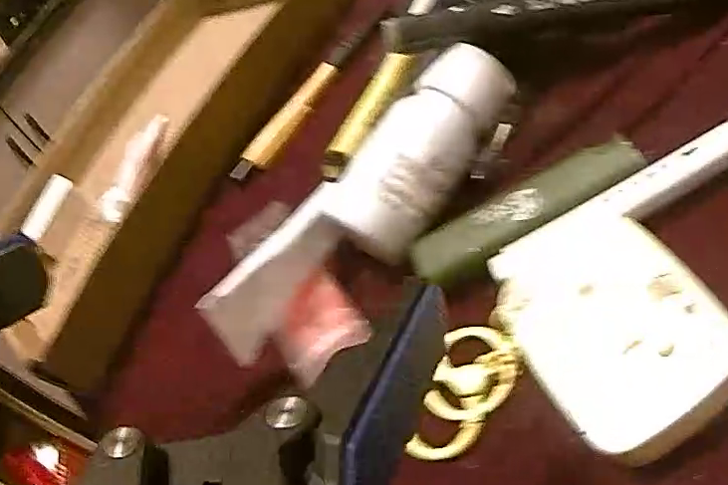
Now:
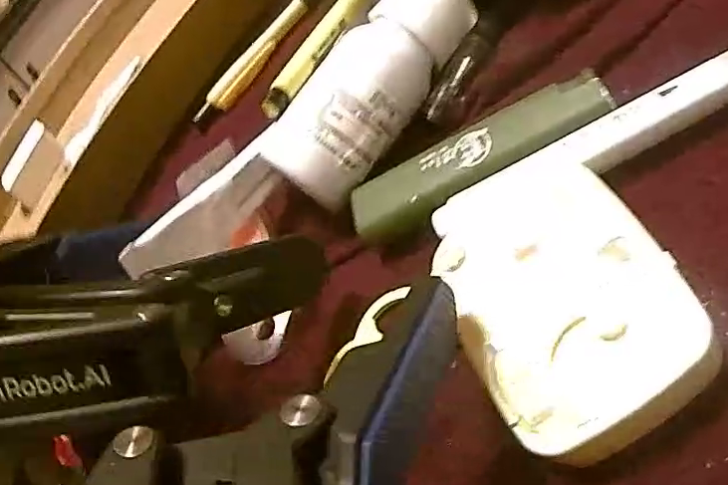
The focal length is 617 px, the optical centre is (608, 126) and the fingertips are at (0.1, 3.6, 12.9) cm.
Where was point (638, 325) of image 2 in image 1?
[683, 344]
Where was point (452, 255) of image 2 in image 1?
[517, 296]
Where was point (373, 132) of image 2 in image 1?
[430, 191]
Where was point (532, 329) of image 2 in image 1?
[593, 352]
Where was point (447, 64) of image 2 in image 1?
[490, 129]
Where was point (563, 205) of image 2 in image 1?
[610, 250]
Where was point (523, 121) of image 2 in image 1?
[565, 180]
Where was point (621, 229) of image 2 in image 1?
[665, 267]
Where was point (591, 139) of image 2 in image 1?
[627, 194]
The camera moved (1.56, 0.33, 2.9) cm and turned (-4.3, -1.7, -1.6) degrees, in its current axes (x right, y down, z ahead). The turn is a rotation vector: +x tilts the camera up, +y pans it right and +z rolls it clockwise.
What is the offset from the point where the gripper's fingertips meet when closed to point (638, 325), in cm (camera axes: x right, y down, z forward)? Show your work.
Same point in image 1: (683, 344)
Lens distortion: small
With the camera's turn undone = (683, 344) rotated by (4.3, 1.7, 1.6) degrees = (694, 296)
Shift in x = 694 − 638 = 56 px
Pixels from centre = 694 − 608 = 86 px
Depth = (focal length × move right − pixels from centre × move ahead) ÷ shift = (617 × 1.56 − 86 × 2.9) ÷ 56 = (962.52 − 249.4) ÷ 56 = 713.12 ÷ 56 = 12.7 cm
Right of the camera ≈ 0.6 cm
Down from the camera ≈ 4.3 cm
Offset = (right, down, depth) − fingertips = (0.6, 4.3, 12.7) − (0.1, 3.6, 12.9) = (0.5, 0.7, -0.2) cm
Between the fingers? yes
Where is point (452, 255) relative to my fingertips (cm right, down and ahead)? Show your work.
Same point in image 1: (517, 296)
Lens distortion: small
With the camera's turn undone = (517, 296) rotated by (4.3, 1.7, 1.6) degrees = (533, 244)
Shift in x = 533 − 452 = 81 px
Pixels from centre = 533 − 608 = -75 px
Depth = (focal length × move right − pixels from centre × move ahead) ÷ shift = (617 × 1.56 − (-75) × 2.9) ÷ 81 = (962.52 − (-217.5)) ÷ 81 = 1180.02 ÷ 81 = 14.6 cm
Right of the camera ≈ -3.8 cm
Down from the camera ≈ 3.2 cm
Offset = (right, down, depth) − fingertips = (-3.8, 3.2, 14.6) − (0.1, 3.6, 12.9) = (-3.9, -0.4, 1.7) cm
Between the fingers? no
